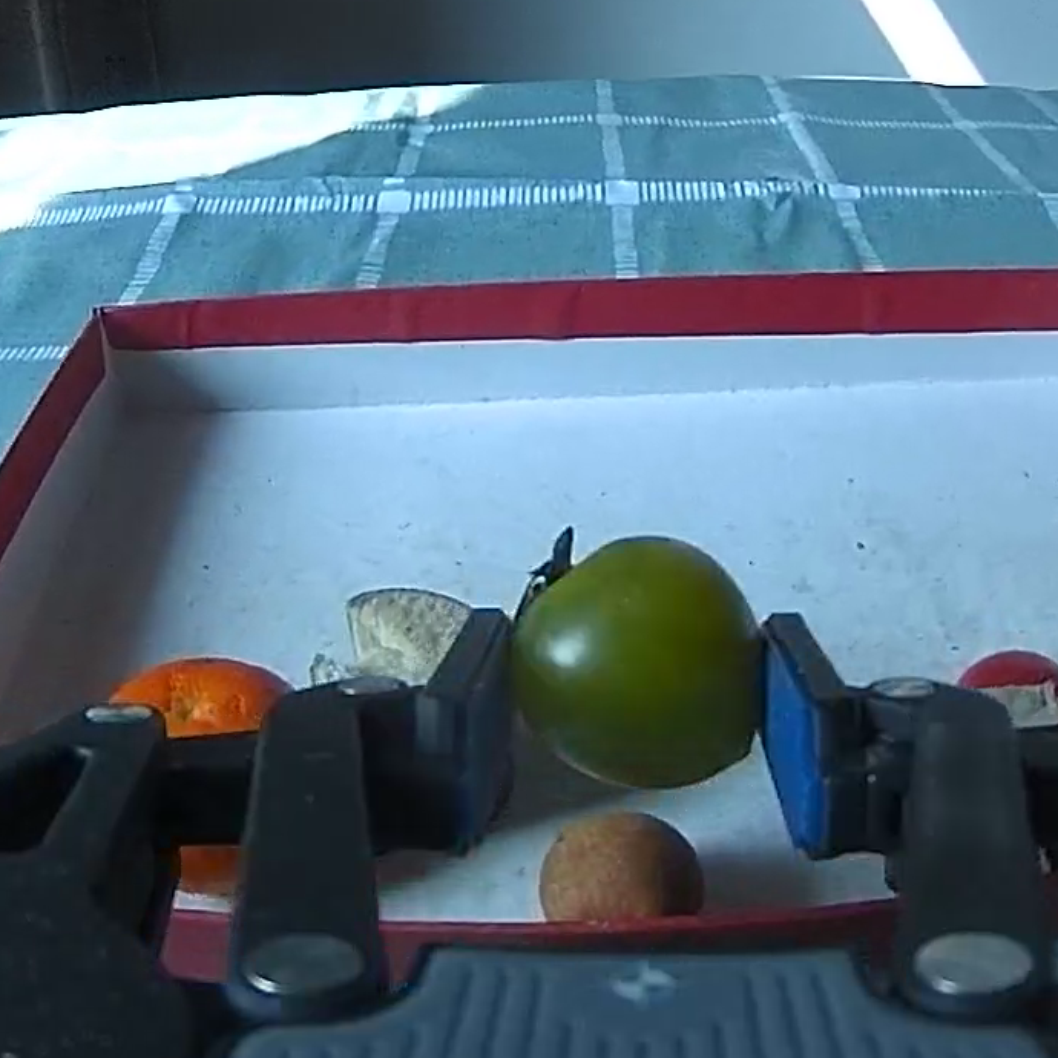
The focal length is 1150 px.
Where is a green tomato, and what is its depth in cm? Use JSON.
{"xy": [635, 644], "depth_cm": 13.3}
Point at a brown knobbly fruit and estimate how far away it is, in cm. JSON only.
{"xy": [609, 865], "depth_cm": 16.5}
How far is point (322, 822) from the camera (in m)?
0.08
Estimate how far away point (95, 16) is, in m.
1.13
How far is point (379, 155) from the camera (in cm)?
49.8
